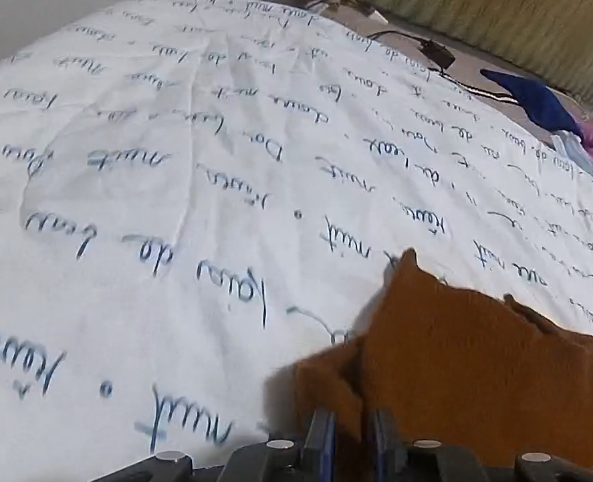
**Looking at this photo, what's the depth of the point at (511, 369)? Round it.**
Approx. 0.27 meters

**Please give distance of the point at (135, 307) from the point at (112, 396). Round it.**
Approx. 0.04 meters

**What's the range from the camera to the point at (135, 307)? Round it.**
Approx. 0.19 meters

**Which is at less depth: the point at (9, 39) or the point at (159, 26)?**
The point at (159, 26)

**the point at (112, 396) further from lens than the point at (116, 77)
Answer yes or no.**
No

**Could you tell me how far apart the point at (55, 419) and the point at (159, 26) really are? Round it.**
Approx. 0.40 meters

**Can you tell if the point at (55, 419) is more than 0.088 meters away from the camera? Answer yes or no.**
Yes

